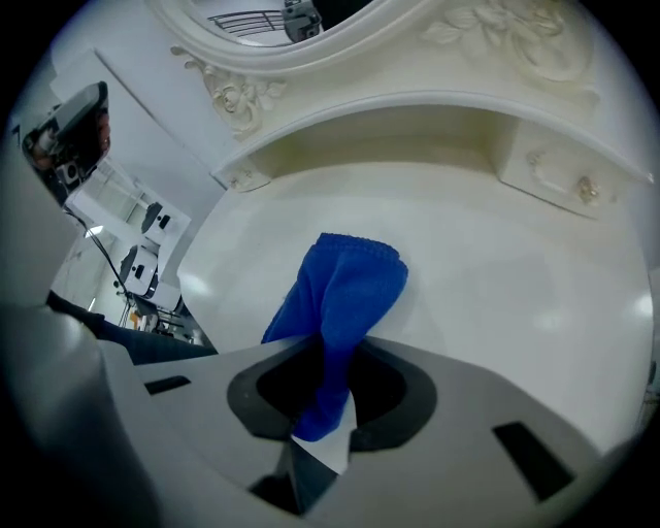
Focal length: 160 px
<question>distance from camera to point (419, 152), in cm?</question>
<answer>17.1 cm.</answer>
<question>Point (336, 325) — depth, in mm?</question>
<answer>Point (336, 325) sits about 93 mm away.</answer>
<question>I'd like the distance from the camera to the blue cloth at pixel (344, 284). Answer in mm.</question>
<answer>Looks like 102 mm.</answer>
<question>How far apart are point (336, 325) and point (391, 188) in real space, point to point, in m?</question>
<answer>My estimate is 0.159 m.</answer>
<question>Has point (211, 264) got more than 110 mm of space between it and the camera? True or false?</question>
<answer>True.</answer>
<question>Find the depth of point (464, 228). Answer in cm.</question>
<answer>11.4 cm from the camera.</answer>
